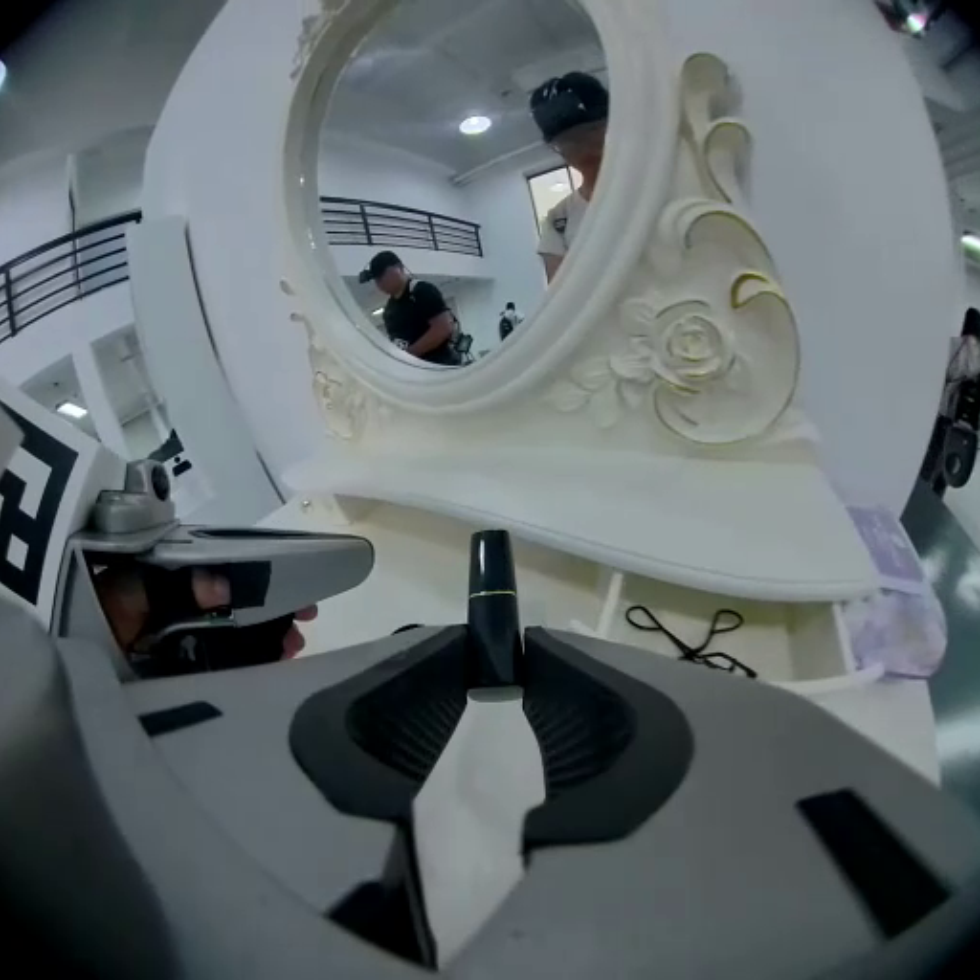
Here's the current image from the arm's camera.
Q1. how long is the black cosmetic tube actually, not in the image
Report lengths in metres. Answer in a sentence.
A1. It comes to about 0.066 metres.

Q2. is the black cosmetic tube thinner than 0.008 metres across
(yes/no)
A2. No.

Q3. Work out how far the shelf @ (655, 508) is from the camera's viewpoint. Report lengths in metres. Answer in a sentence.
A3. I'd say 0.183 metres.

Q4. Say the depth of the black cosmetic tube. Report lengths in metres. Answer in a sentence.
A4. It's 0.115 metres away.

